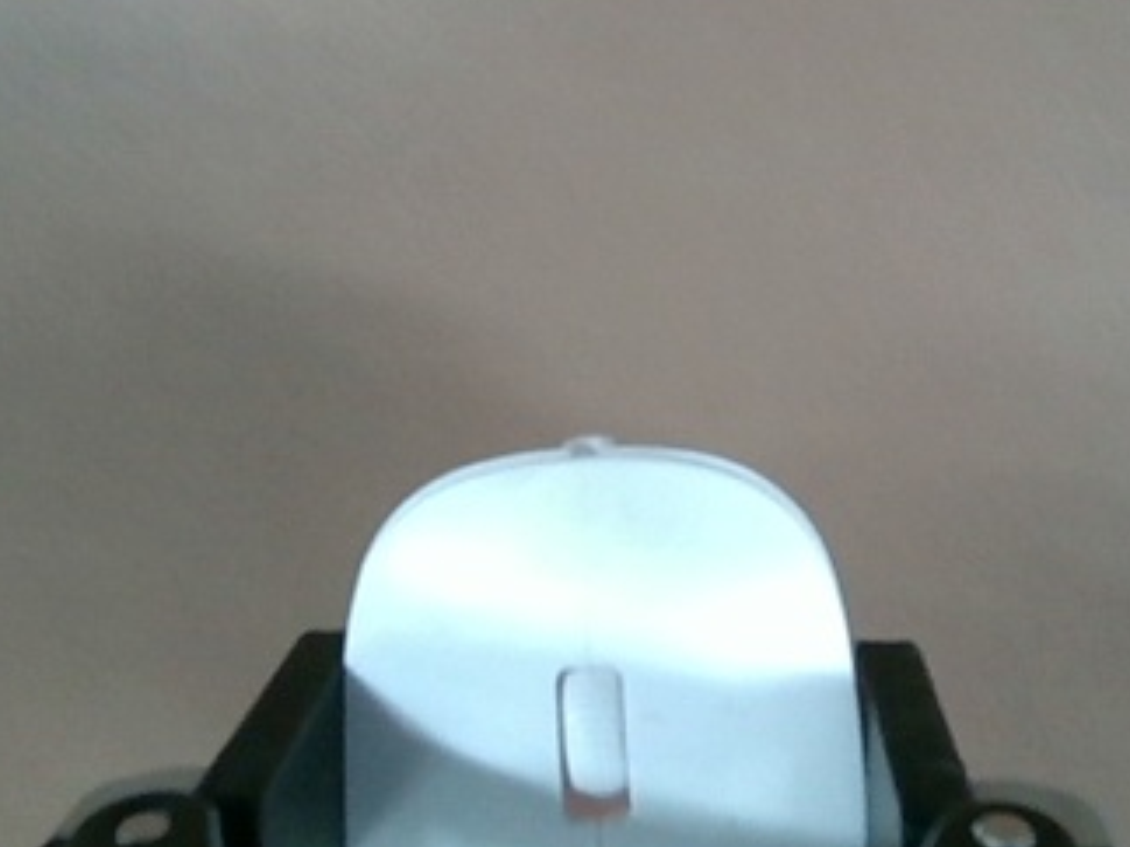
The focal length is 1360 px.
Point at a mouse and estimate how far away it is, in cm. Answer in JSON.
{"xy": [606, 803], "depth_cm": 13.6}
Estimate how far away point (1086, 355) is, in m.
0.270
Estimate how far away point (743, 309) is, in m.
0.272
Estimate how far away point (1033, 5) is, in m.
0.267
